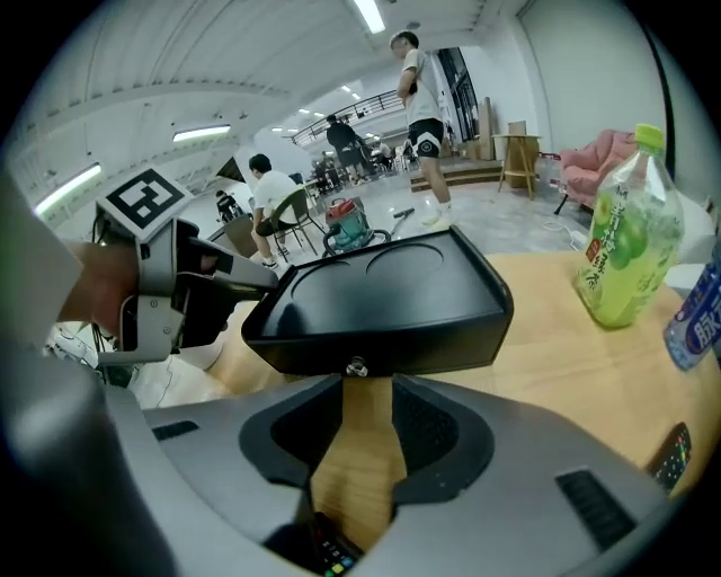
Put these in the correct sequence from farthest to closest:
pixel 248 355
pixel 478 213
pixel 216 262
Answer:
1. pixel 478 213
2. pixel 248 355
3. pixel 216 262

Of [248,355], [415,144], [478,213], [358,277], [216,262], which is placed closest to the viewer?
[216,262]

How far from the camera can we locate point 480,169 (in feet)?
7.269

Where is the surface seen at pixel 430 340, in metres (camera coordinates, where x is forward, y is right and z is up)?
(0.116, 0.049, -0.037)

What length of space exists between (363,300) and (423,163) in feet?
4.586

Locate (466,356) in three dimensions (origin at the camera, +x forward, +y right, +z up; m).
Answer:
(0.123, 0.086, -0.055)

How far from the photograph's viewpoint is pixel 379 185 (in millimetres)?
3281

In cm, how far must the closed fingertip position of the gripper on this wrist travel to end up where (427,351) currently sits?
6.0

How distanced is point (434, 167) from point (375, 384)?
57.07 inches

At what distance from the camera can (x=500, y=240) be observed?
3.181 feet

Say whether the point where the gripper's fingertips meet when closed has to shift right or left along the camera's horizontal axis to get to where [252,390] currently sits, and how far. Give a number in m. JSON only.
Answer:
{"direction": "left", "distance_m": 0.146}

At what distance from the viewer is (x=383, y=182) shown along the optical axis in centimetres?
321.8

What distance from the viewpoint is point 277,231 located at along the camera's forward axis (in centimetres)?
162.4

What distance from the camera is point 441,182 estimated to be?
44.57 inches

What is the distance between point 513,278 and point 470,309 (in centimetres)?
16.0

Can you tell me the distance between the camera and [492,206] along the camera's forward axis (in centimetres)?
139.4

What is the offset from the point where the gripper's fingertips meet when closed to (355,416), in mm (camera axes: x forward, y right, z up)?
(32, 0, -66)

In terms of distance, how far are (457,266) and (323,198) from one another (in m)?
4.388

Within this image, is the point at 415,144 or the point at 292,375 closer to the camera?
the point at 292,375

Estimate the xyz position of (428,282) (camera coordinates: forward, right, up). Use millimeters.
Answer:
(144, 58, 7)

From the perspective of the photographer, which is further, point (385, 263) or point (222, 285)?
point (385, 263)

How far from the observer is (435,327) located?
0.357 ft

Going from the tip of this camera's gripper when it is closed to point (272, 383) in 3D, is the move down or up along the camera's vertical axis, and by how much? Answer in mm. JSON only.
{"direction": "down", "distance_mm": 73}

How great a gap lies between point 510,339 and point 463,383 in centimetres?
7.2

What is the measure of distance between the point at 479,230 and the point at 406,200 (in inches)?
60.53

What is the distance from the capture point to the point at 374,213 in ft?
7.494
